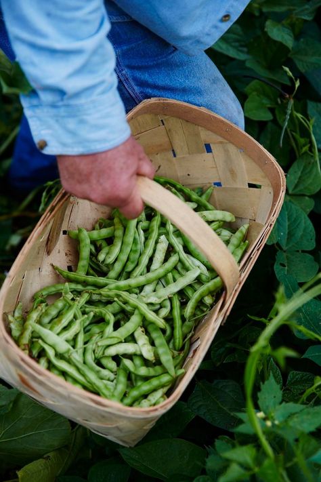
[request] distance from the pile of green beans at (127,304) to the basket handle at (191,230)?
A: 30.8 centimetres B: 17.2 centimetres
[reply] B
[request] distance from the shirt cuff at (78,125) to the green leaf at (217,403)?
A: 22.5 centimetres B: 11.9 centimetres C: 42.4 centimetres
[reply] C
[request] distance from the green bean at (176,316) to the spot at (31,278)?
A: 9.1 centimetres B: 13.5 centimetres C: 20.0 centimetres D: 29.6 centimetres
[reply] C
